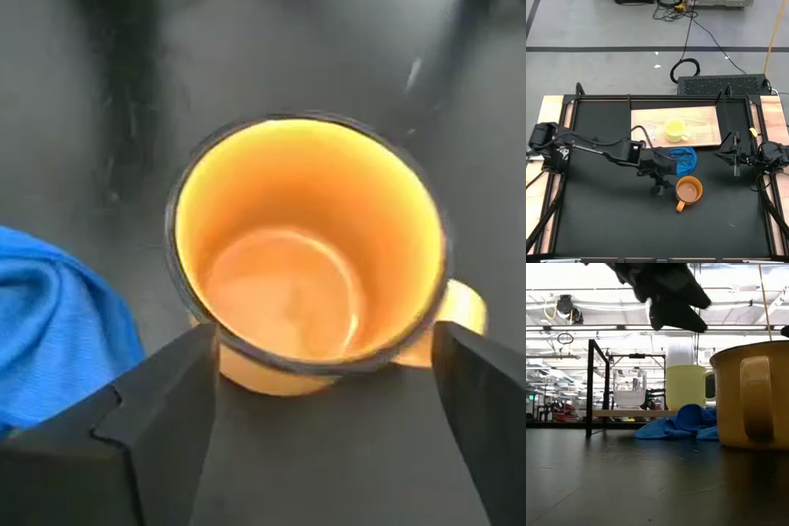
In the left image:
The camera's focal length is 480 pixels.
Does the TCP fall short of the mug near (303, 274) after 26 cm along its heading? True or false? false
